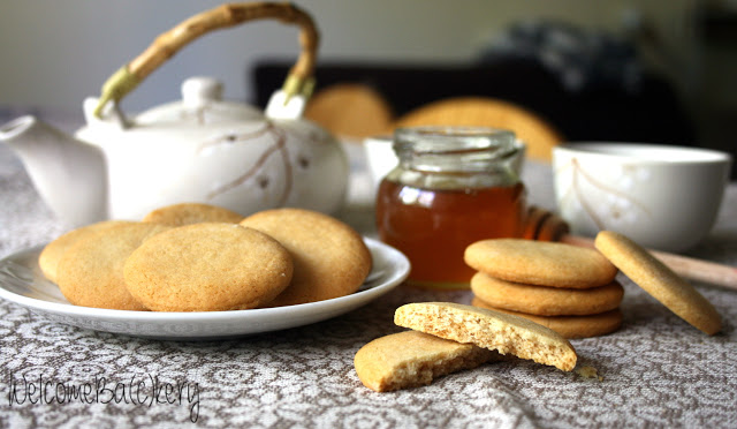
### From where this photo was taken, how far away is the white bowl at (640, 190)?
19.3 inches

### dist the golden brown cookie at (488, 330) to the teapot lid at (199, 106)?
9.4 inches

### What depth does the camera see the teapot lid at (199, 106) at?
21.3 inches

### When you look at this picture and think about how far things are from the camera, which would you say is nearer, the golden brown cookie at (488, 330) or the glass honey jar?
the golden brown cookie

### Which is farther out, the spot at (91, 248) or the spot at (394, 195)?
the spot at (394, 195)

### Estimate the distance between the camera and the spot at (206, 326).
14.6 inches

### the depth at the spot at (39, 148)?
20.0 inches

